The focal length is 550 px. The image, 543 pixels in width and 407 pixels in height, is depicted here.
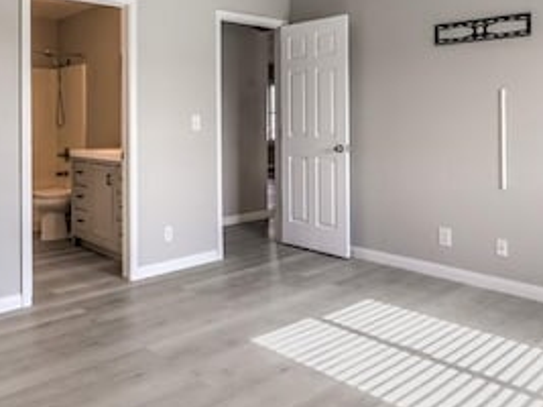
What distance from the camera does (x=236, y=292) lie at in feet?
13.5

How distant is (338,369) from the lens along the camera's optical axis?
294 cm

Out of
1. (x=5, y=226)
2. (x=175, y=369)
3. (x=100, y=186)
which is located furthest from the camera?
(x=100, y=186)

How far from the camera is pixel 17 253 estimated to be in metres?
3.68

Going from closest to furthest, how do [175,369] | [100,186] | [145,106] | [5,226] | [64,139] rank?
1. [175,369]
2. [5,226]
3. [145,106]
4. [100,186]
5. [64,139]

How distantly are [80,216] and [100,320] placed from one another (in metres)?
2.07

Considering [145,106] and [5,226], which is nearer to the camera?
[5,226]

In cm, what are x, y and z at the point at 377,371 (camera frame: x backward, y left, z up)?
(-293, -51, -80)

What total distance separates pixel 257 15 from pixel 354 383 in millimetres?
3416

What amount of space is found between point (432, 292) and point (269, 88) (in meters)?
3.76

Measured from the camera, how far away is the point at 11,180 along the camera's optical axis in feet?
11.7

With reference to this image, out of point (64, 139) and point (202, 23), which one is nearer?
point (202, 23)

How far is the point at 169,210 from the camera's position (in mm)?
4541

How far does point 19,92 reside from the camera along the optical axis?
11.6ft

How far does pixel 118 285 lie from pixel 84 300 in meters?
0.36

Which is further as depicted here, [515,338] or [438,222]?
[438,222]

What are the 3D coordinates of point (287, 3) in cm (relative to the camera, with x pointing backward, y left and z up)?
(-522, -15, 200)

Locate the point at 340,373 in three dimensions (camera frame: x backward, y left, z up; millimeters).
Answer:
(-2899, -329, -809)

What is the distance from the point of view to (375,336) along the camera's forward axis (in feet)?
11.0

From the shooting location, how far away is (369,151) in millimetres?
4848

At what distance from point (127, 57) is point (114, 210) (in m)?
1.41

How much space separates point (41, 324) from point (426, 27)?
138 inches

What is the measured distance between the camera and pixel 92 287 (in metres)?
4.15
